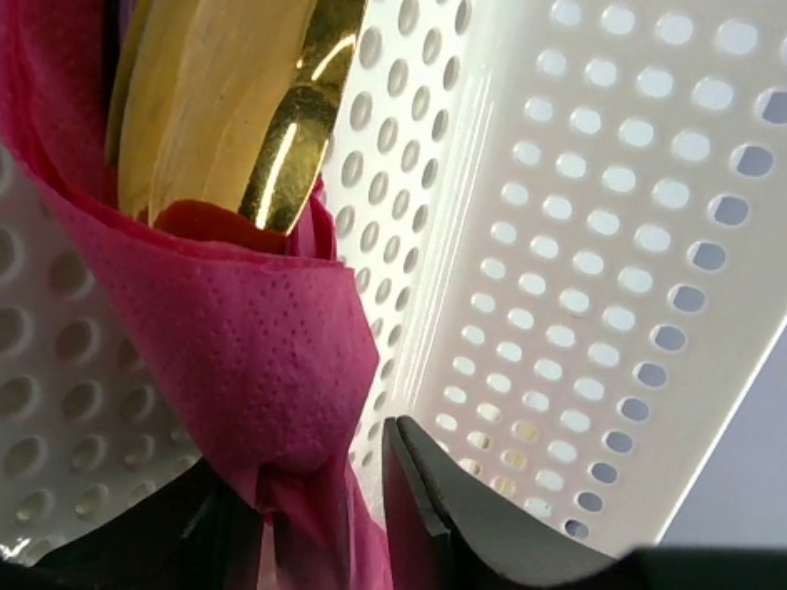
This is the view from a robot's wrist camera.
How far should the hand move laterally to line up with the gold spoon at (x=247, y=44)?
Left by 0.008 meters
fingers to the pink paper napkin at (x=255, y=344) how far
0.063 meters
